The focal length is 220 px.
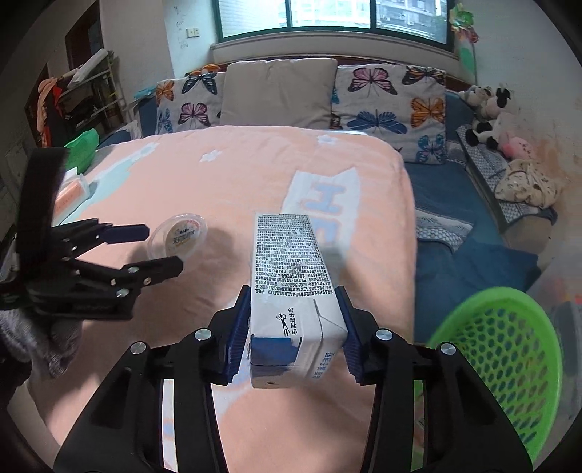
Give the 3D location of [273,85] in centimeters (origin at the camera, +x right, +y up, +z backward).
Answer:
(-9.6, 71.1, -89.6)

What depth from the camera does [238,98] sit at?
97.1 cm

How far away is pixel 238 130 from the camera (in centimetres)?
45.3

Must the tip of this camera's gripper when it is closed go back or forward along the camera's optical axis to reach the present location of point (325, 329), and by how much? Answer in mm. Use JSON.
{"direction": "back", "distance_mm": 40}

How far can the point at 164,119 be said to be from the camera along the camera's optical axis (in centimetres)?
107.5

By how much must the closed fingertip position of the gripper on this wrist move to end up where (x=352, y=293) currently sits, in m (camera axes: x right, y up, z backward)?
(0.051, -0.015, -0.059)

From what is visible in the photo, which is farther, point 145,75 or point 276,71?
point 145,75

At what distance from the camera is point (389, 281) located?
0.192m

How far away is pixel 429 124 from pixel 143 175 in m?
1.107

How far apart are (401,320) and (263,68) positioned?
1166 millimetres

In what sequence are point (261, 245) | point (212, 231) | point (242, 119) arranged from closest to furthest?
1. point (261, 245)
2. point (212, 231)
3. point (242, 119)

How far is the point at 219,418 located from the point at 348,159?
37.0 centimetres

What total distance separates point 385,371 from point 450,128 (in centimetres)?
127.1

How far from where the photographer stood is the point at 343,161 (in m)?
0.336

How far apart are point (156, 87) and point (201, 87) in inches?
15.04

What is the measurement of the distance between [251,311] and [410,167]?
3.345 ft

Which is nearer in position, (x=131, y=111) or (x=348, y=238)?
(x=348, y=238)

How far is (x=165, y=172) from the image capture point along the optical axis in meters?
0.365

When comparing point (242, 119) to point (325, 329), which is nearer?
point (325, 329)

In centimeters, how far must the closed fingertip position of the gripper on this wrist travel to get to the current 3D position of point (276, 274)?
2.4

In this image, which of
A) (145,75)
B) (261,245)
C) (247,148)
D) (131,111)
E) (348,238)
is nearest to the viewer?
(261,245)

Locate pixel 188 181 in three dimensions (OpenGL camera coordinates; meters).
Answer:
(-0.172, 0.087, -0.333)

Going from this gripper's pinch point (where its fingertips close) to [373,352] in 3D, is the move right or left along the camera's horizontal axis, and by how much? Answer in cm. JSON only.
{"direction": "right", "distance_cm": 2.9}

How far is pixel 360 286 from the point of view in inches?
7.55

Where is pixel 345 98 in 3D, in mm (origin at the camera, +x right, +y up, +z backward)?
(235, 615, -863)

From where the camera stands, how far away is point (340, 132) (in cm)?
41.2

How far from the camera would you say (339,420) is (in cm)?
11.6
